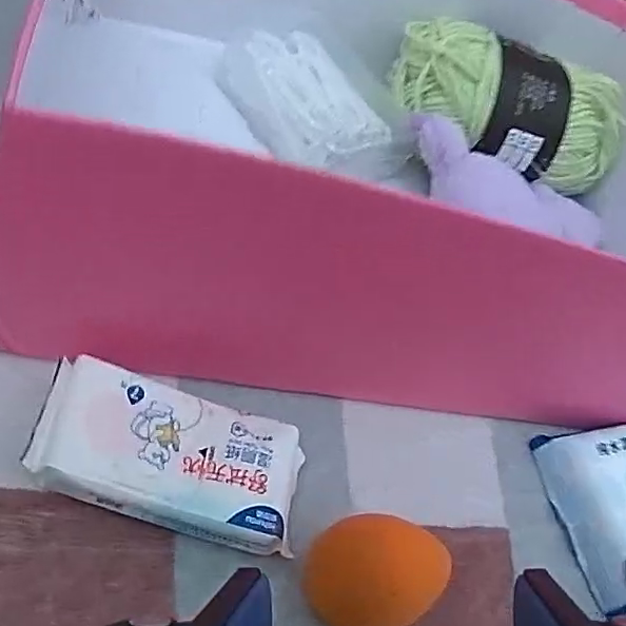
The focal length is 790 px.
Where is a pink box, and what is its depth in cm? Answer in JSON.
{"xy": [148, 239], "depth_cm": 20.4}
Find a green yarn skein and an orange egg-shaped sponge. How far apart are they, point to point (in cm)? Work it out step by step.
Green yarn skein: at (446, 69), depth ~ 33.6 cm
Orange egg-shaped sponge: at (376, 572), depth ~ 23.6 cm
Difference across the image ~ 20.6 cm
Depth difference = 33.6 - 23.6 = 10.0 cm
Total distance = sqrt(difference across the image**2 + depth difference**2) = sqrt(20.6**2 + 10.0**2) = 22.9 cm
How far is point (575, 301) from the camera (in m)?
0.26
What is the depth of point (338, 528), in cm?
24.3
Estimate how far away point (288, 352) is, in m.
0.27
